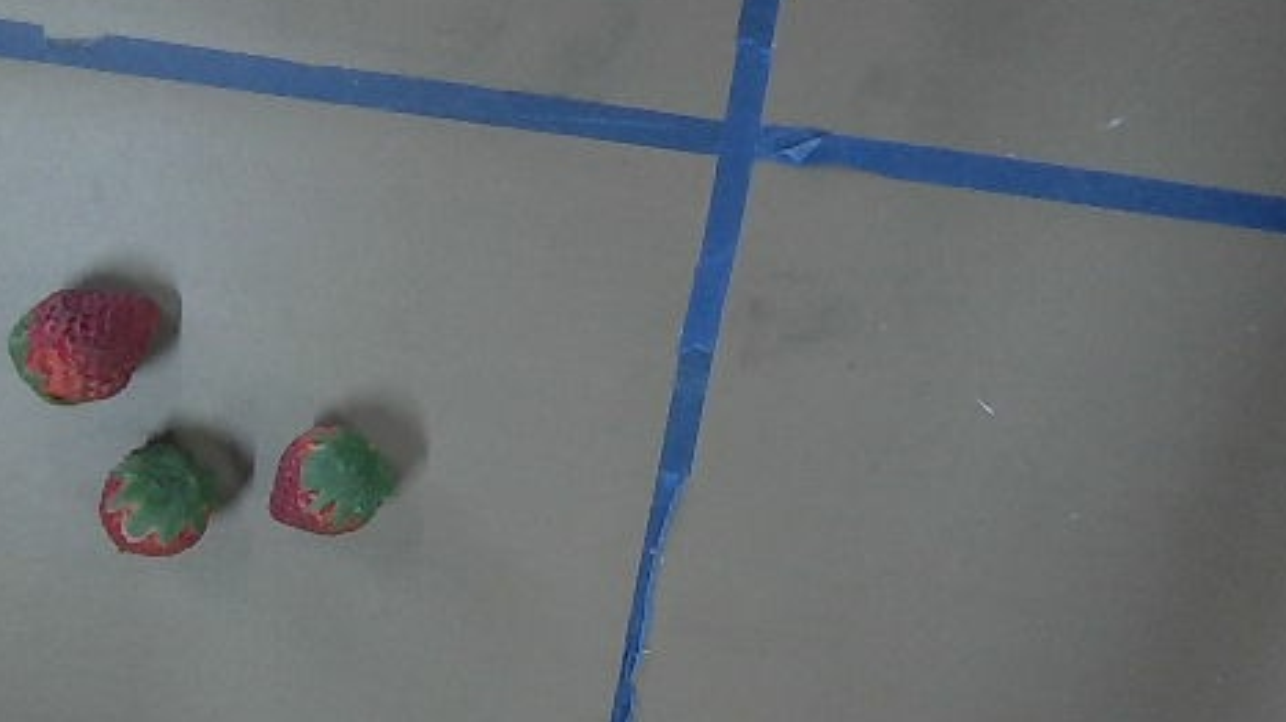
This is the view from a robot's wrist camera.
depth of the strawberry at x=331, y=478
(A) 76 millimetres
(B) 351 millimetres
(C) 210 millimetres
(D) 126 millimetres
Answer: (B)
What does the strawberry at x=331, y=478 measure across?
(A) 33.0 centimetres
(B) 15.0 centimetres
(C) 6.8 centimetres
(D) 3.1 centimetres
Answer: (D)
